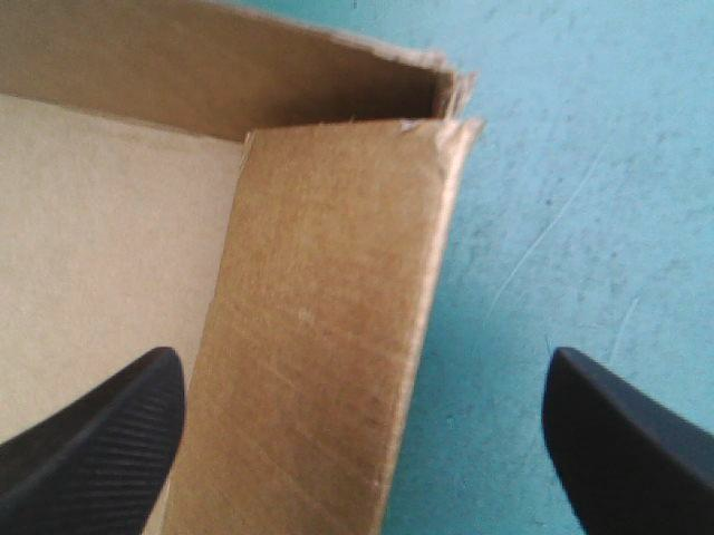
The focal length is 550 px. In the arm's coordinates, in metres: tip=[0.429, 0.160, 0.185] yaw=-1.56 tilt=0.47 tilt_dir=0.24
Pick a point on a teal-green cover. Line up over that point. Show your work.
Teal-green cover: at (557, 167)
Spot straight below the gripper: (361, 386)
Error right in the picture ≈ 0.066 m
Error up in the picture ≈ 0.071 m
Picture right, in the arm's axes = (cos(yaw), sin(yaw)) = (cos(-1.56), sin(-1.56)) = (0.011, -1.000)
Picture up, in the arm's axes = (-sin(yaw), cos(yaw)) = (1.000, 0.011)
Move = error right · picture right + error up · picture up = 0.066 · (0.011, -1.000) + 0.071 · (1.000, 0.011) = (0.072, -0.065) m
Target = tip + move = (0.429, 0.160) + (0.072, -0.065) = (0.501, 0.095) m
Distance to move = √(0.072² + (-0.065)²) = 0.097 m
Lined up already (within 0.02 m)? 0.097 ≥ 0.02, so no
